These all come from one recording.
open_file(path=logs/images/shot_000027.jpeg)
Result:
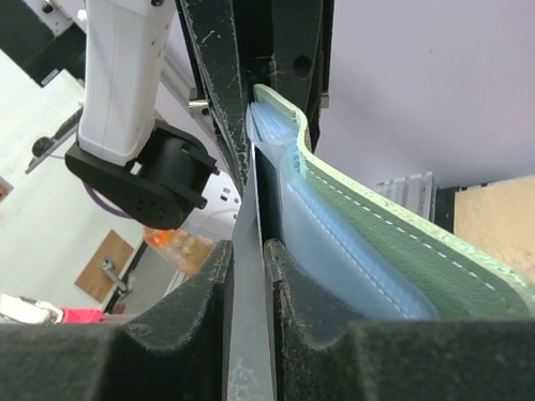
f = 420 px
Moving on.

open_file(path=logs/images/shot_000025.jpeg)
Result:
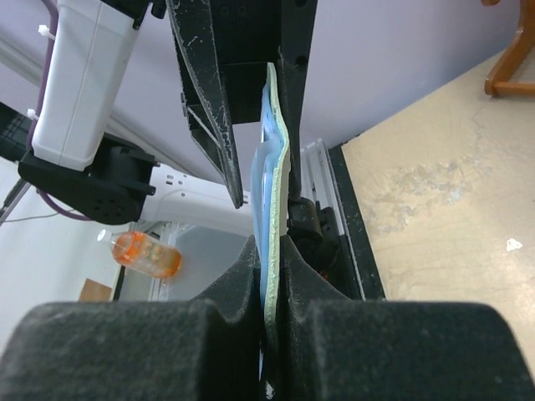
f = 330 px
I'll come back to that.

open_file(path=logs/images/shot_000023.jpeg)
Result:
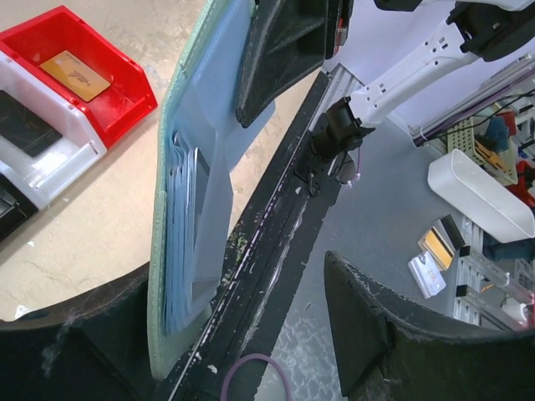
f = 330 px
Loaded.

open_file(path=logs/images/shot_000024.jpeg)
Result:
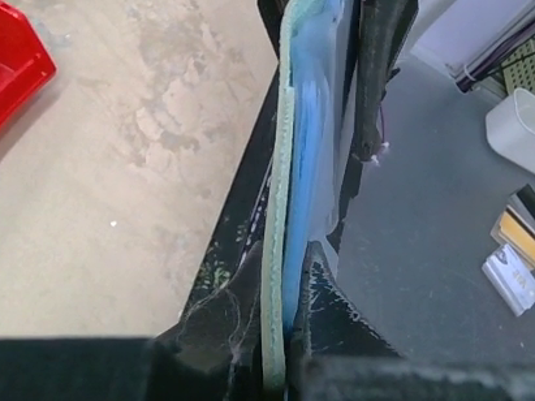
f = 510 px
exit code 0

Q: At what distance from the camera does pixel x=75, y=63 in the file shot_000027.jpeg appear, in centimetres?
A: Approximately 106.6 cm.
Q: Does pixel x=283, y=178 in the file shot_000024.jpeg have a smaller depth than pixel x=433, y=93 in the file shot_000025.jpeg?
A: Yes.
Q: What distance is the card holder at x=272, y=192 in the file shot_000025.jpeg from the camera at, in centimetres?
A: Approximately 12.1 cm.
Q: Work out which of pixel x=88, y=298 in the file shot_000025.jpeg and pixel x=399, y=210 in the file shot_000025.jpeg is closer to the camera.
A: Pixel x=399, y=210 in the file shot_000025.jpeg.
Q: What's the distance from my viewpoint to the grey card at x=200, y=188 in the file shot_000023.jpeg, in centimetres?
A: Approximately 12.2 cm.
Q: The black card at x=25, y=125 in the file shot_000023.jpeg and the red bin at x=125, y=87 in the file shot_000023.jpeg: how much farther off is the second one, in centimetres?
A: Approximately 7.7 cm.
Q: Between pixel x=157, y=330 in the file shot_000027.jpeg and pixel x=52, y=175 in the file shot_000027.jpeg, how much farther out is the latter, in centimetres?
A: Approximately 249.0 cm.
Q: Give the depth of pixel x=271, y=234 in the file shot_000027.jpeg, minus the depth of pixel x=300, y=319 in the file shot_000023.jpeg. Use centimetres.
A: -41.2 cm.
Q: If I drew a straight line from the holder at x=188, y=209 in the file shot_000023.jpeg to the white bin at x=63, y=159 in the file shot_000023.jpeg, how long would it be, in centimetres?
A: Approximately 45.7 cm.
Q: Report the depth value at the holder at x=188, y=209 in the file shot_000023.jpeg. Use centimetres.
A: Approximately 10.8 cm.
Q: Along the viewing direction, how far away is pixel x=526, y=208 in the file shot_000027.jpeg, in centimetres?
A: Approximately 58.9 cm.
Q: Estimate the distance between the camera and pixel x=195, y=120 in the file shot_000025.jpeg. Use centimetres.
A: Approximately 23.0 cm.
